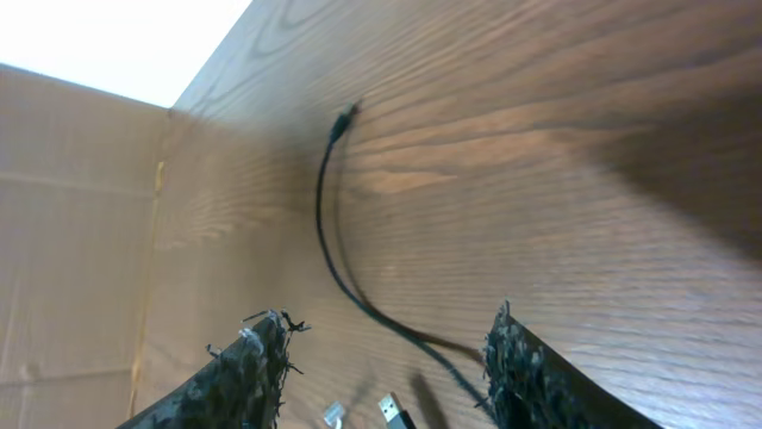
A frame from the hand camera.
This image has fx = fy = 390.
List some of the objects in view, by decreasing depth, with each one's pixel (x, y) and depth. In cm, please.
1. cardboard box: [77, 165], 81.3 cm
2. metal connector: [389, 405], 24.3 cm

